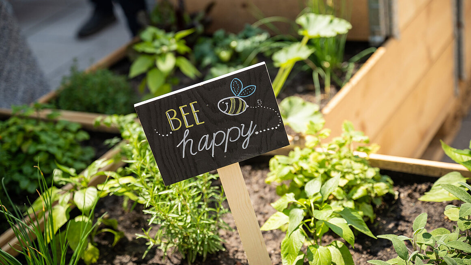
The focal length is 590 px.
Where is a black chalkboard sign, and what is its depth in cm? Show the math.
Pixel: (213, 123)
Opposite edges: (150, 144), (275, 103)
Apparent size = sqrt((275 - 150)^2 + (144 - 103)^2) = 132 px
Actual size ≈ 27.7 cm
Depth = focal length * actual size / apparent size = 590 * 27.7 / 132 = 123.8 cm
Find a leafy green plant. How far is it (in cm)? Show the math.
Pixel: (96, 92)
Opposite edges: (60, 90), (136, 97)
Apparent size = sqrt((136 - 60)^2 + (97 - 90)^2) = 76 px
Actual size ≈ 25.7 cm
Depth = focal length * actual size / apparent size = 590 * 25.7 / 76 = 199.5 cm
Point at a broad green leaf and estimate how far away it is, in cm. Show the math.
Pixel: (321, 25)
Opposite edges: (296, 22), (351, 26)
Apparent size = sqrt((351 - 296)^2 + (26 - 22)^2) = 55 px
Actual size ≈ 16.7 cm
Depth = focal length * actual size / apparent size = 590 * 16.7 / 55 = 179.1 cm
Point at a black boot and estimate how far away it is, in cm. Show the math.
Pixel: (96, 23)
Opposite edges: (76, 35), (113, 12)
Apparent size = sqrt((113 - 76)^2 + (35 - 12)^2) = 44 px
Actual size ≈ 21.1 cm
Depth = focal length * actual size / apparent size = 590 * 21.1 / 44 = 282.9 cm
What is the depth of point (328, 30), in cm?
175.3
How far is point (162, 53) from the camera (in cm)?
194.5
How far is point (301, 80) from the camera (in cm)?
199.5
